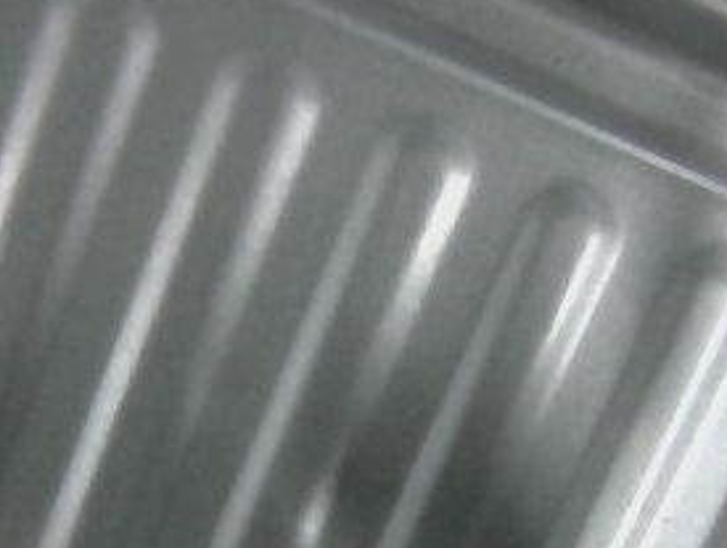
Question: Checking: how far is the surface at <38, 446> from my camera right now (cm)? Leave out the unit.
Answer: 16.2

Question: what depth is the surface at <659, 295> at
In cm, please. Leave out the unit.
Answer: 16.1

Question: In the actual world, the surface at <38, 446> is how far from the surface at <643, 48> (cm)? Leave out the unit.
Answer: 9.3

